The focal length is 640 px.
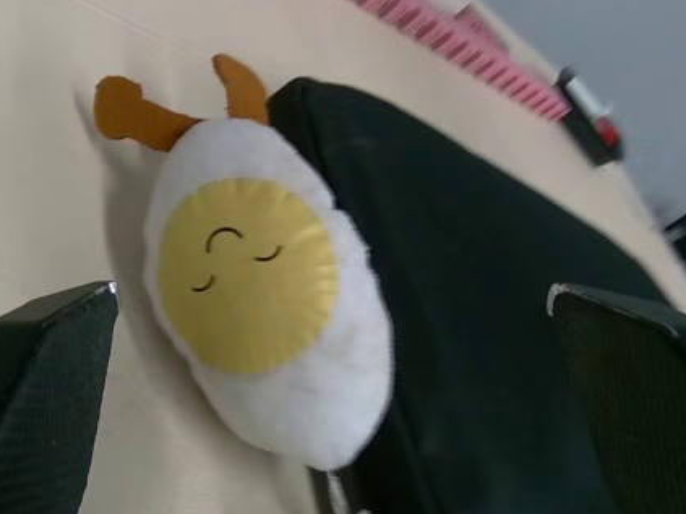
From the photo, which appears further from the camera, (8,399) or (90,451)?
(90,451)

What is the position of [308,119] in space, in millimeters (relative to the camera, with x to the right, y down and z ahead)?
(-13, -50, 230)

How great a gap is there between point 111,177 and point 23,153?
0.024m

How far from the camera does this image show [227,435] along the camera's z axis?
152mm

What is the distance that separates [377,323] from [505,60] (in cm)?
46.8

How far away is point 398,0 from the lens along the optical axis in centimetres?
44.1

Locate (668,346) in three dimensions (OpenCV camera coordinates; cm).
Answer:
(3.8, 1.0, 7.8)

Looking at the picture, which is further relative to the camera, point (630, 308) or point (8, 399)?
point (630, 308)

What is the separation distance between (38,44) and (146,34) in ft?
0.169

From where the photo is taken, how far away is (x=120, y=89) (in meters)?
0.174

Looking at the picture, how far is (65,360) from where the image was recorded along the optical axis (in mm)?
77

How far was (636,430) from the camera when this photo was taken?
84mm

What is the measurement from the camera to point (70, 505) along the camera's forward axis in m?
0.077

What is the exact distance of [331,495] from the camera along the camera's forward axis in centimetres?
16.3

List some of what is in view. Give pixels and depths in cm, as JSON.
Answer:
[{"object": "white plush toy", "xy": [242, 260], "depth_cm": 14.7}]

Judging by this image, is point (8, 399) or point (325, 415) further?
point (325, 415)

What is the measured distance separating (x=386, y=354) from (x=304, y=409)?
24 millimetres

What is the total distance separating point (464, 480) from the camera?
171 millimetres
